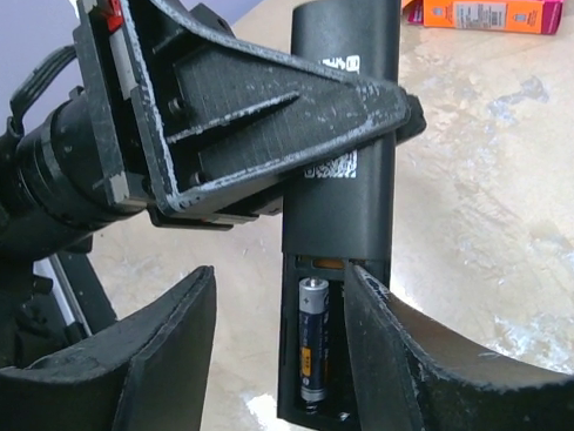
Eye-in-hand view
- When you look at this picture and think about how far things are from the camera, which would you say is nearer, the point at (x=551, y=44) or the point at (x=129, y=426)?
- The point at (x=129, y=426)
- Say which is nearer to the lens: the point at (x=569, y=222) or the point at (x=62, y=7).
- The point at (x=569, y=222)
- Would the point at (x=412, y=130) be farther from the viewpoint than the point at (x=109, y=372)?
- Yes
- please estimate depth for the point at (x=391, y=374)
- 8.4 centimeters
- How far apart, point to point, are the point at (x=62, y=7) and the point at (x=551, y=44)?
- 52.2 centimeters
